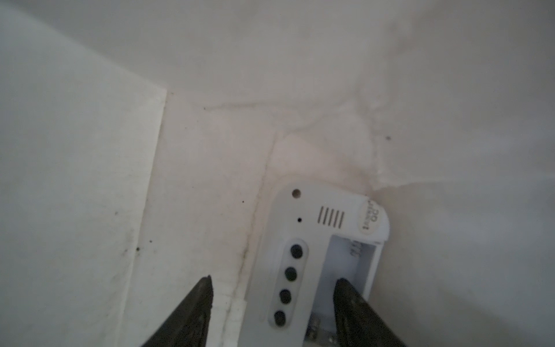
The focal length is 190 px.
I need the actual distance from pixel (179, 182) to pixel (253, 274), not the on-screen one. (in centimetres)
7.1 centimetres
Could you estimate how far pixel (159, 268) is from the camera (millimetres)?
130 millimetres
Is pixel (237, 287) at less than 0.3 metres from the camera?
yes
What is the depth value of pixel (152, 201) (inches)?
4.9 inches
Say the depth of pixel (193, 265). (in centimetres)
13.0 centimetres
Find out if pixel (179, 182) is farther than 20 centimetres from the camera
no
